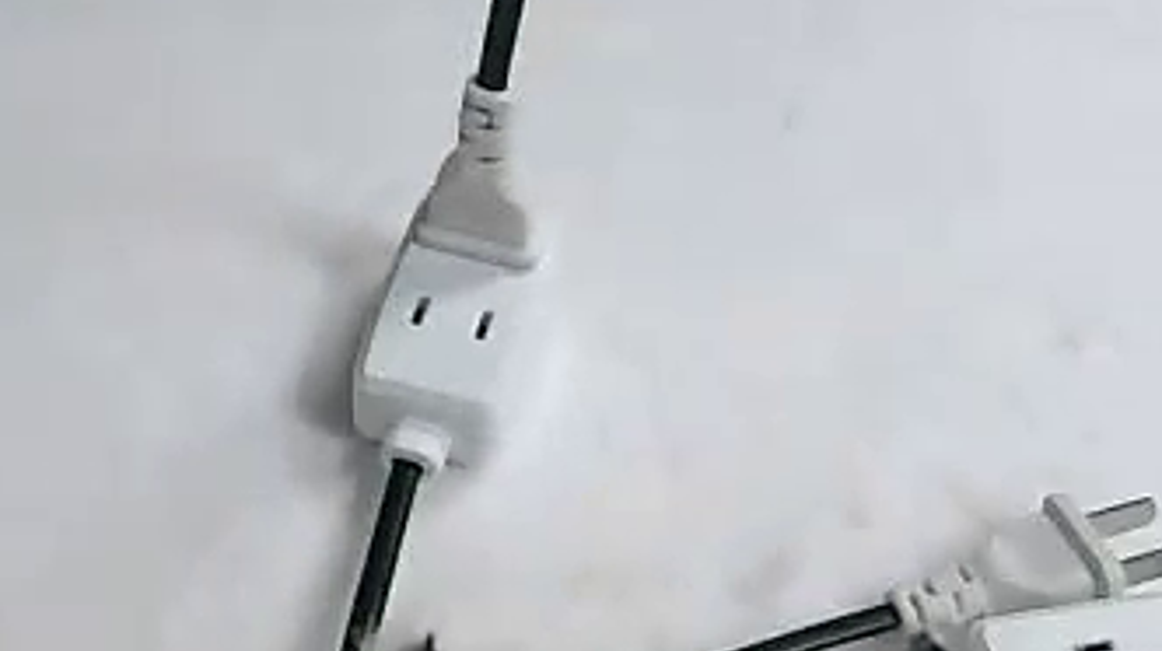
To grasp the white outlet socket block at <456, 344>, the gripper must open about 3.3 centimeters.
